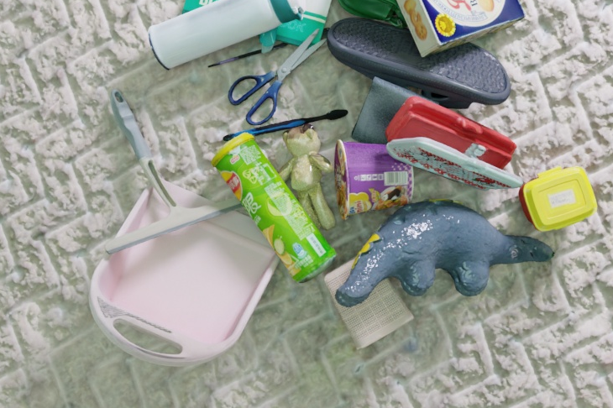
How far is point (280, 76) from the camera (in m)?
1.115
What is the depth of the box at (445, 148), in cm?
104.1
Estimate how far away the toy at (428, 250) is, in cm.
106.0
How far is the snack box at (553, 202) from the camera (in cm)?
108.6
